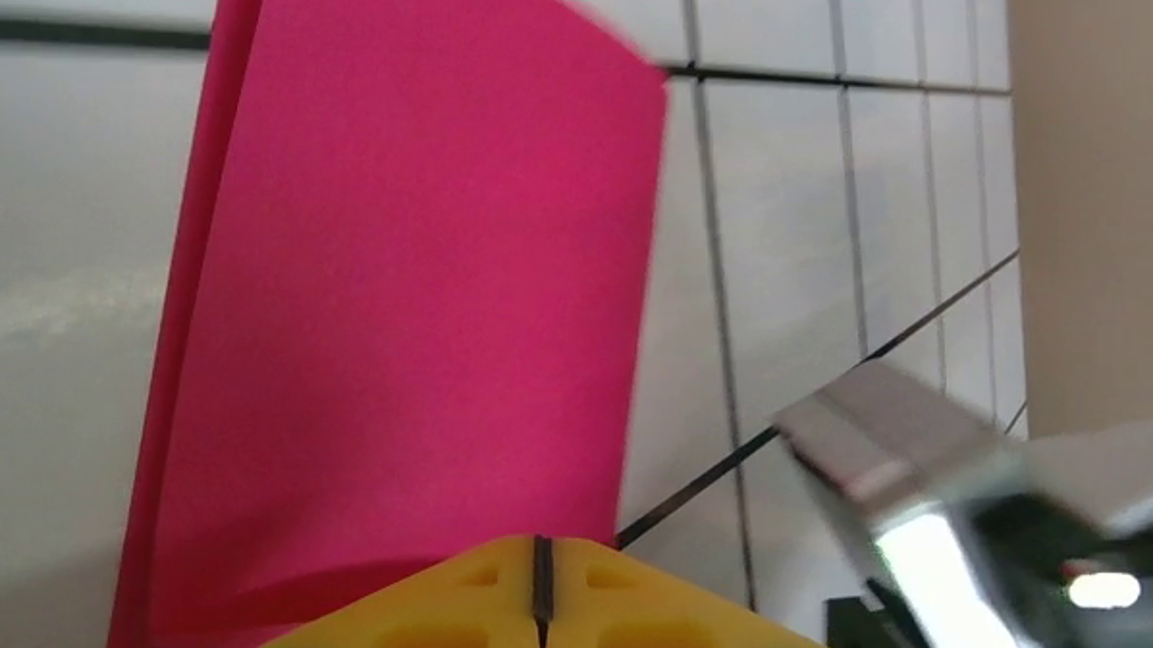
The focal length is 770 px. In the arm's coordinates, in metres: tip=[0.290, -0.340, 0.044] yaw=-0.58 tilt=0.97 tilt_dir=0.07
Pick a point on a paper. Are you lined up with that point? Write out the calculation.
Paper: pixel (402, 380)
Where the gripper would land if lowered straight down: (373, 532)
Gap right in the image ~ 0.005 m
Gap up in the image ~ 0.024 m
Image right, in the arm's axes = (cos(yaw), sin(yaw)) = (cos(-0.58), sin(-0.58)) = (0.836, -0.548)
Image up, in the arm's axes = (-sin(yaw), cos(yaw)) = (0.548, 0.836)
Move = gap right * image right + gap up * image up = 0.005 * (0.836, -0.548) + 0.024 * (0.548, 0.836) = (0.017, 0.017) m
Target = tip + move = (0.290, -0.340) + (0.017, 0.017) = (0.307, -0.323) m
Length of the move = sqrt(0.017**2 + 0.017**2) = 0.024 m
Lined up (within 0.02 m)? 0.024 >= 0.02, so no
